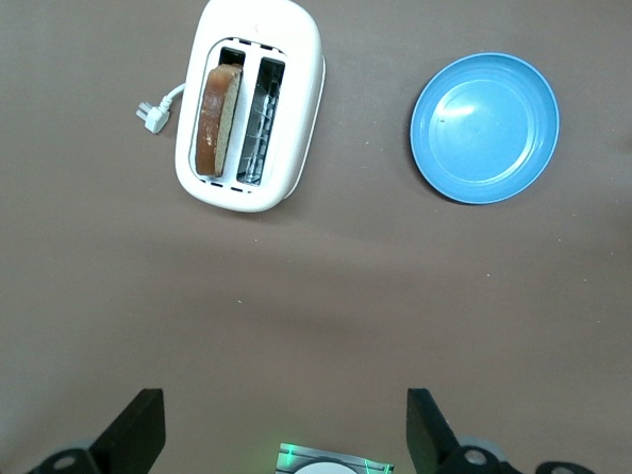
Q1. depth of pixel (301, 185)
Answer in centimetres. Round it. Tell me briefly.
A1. Pixel (301, 185) lies at roughly 60 centimetres from the camera.

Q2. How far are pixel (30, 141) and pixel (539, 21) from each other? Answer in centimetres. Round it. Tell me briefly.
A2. From pixel (30, 141) to pixel (539, 21) it is 73 centimetres.

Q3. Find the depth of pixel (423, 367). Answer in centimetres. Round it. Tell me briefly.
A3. In camera coordinates, pixel (423, 367) has a depth of 65 centimetres.

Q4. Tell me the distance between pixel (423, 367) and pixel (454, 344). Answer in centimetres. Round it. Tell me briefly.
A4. Between pixel (423, 367) and pixel (454, 344), the distance is 6 centimetres.

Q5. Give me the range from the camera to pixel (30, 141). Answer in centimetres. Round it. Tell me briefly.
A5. Looking through the camera, pixel (30, 141) is about 59 centimetres away.

